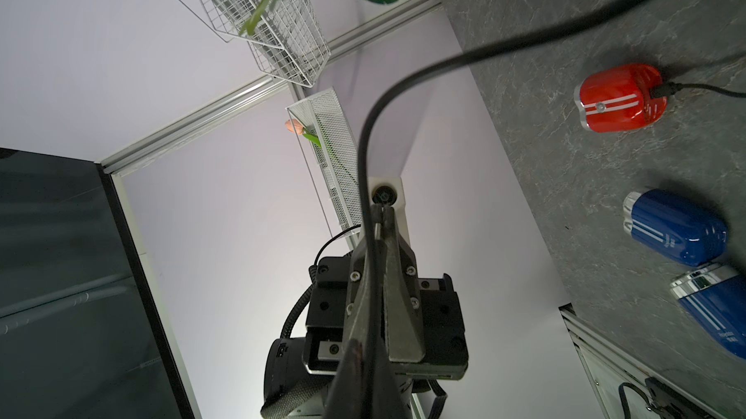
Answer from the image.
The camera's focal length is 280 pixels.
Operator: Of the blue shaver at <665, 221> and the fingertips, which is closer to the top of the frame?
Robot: The blue shaver at <665, 221>
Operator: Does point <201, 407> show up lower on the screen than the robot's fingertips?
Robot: Yes
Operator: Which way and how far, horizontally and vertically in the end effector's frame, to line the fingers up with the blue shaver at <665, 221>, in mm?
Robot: Right by 273mm, down by 41mm
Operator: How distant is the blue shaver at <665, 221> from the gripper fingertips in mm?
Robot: Roughly 316mm
